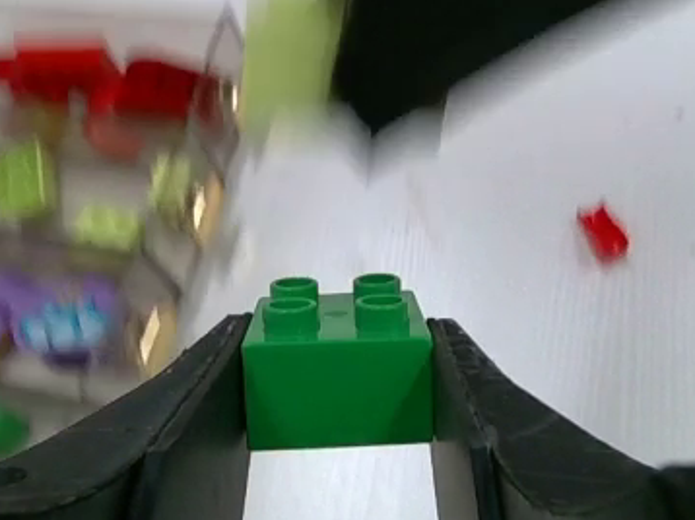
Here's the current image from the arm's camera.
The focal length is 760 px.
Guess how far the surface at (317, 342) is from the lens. 127 mm
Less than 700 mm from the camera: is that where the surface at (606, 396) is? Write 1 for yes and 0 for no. 1
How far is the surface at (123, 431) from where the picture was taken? 91 mm
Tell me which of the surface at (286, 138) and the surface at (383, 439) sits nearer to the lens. The surface at (383, 439)
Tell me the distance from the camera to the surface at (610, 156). 444 mm
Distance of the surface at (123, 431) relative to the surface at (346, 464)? 314 mm
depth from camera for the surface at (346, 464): 392 mm
